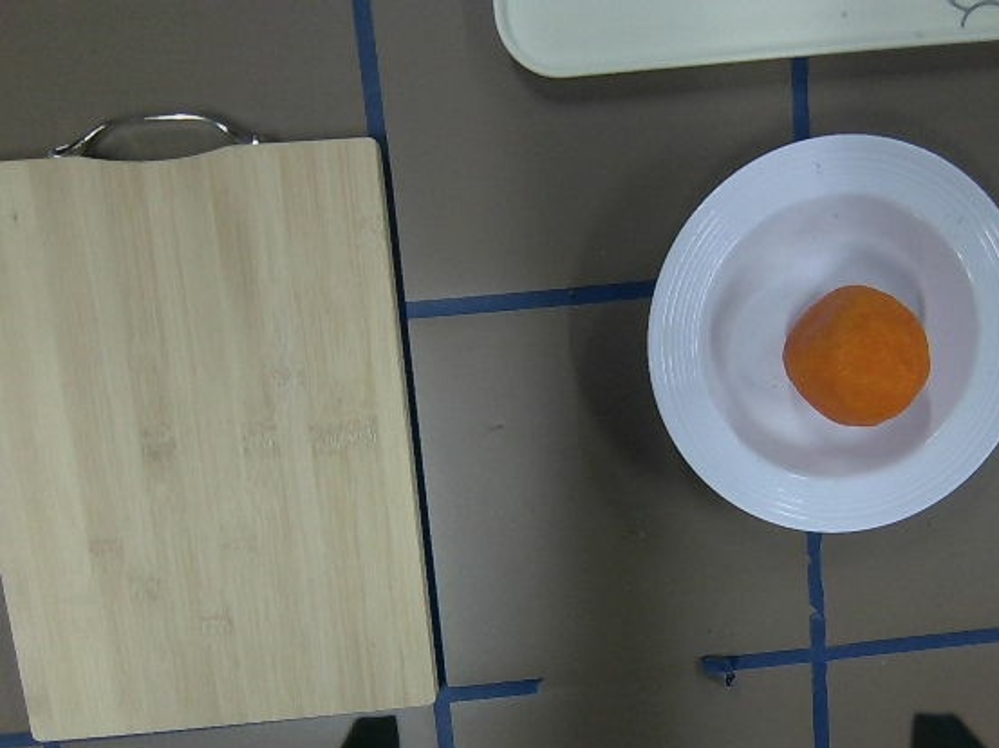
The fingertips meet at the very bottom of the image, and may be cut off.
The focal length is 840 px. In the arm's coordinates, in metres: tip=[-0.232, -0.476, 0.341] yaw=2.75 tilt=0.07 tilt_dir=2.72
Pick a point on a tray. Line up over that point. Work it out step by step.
Tray: pixel (560, 37)
Spot straight below the gripper: (569, 466)
Offset right in the image ≈ 0.000 m
Offset up in the image ≈ 0.243 m
Image right, in the arm's axes = (cos(yaw), sin(yaw)) = (cos(2.75), sin(2.75)) = (-0.924, 0.382)
Image up, in the arm's axes = (-sin(yaw), cos(yaw)) = (-0.382, -0.924)
Move = offset right · image right + offset up · image up = 0.000 · (-0.924, 0.382) + 0.243 · (-0.382, -0.924) = (-0.093, -0.225) m
New position = tip + move = (-0.232, -0.476) + (-0.093, -0.225) = (-0.325, -0.701) m
Length of the move = √((-0.093)² + (-0.225)²) = 0.243 m
Already lined up (within 0.02 m)? 0.243 ≥ 0.02, so no
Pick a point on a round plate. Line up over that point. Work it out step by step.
Round plate: pixel (833, 212)
Spot straight below the gripper: (569, 466)
Offset right in the image ≈ 0.151 m
Offset up in the image ≈ 0.145 m
Image right, in the arm's axes = (cos(yaw), sin(yaw)) = (cos(2.75), sin(2.75)) = (-0.924, 0.382)
Image up, in the arm's axes = (-sin(yaw), cos(yaw)) = (-0.382, -0.924)
Move = offset right · image right + offset up · image up = 0.151 · (-0.924, 0.382) + 0.145 · (-0.382, -0.924) = (-0.195, -0.076) m
New position = tip + move = (-0.232, -0.476) + (-0.195, -0.076) = (-0.427, -0.552) m
Length of the move = √((-0.195)² + (-0.076)²) = 0.209 m
Already lined up (within 0.02 m)? 0.209 ≥ 0.02, so no
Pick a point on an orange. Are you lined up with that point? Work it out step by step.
Orange: pixel (857, 356)
Spot straight below the gripper: (569, 466)
Offset right in the image ≈ 0.148 m
Offset up in the image ≈ 0.064 m
Image right, in the arm's axes = (cos(yaw), sin(yaw)) = (cos(2.75), sin(2.75)) = (-0.924, 0.382)
Image up, in the arm's axes = (-sin(yaw), cos(yaw)) = (-0.382, -0.924)
Move = offset right · image right + offset up · image up = 0.148 · (-0.924, 0.382) + 0.064 · (-0.382, -0.924) = (-0.161, -0.003) m
New position = tip + move = (-0.232, -0.476) + (-0.161, -0.003) = (-0.393, -0.479) m
Length of the move = √((-0.161)² + (-0.003)²) = 0.161 m
Lined up (within 0.02 m)? 0.161 ≥ 0.02, so no
